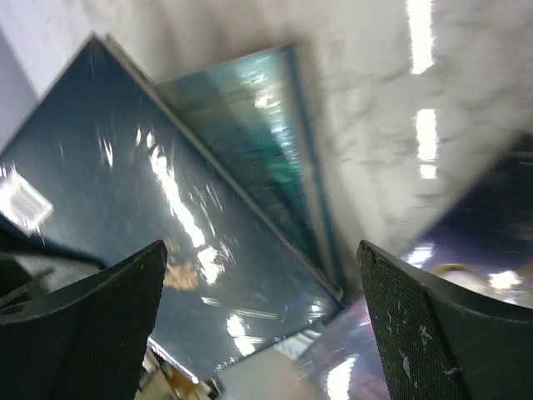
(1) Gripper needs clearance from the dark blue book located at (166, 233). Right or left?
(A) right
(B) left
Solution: (A)
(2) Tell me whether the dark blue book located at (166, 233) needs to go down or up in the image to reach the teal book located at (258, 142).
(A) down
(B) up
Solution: (B)
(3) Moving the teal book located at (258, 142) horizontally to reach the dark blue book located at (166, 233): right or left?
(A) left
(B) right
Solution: (A)
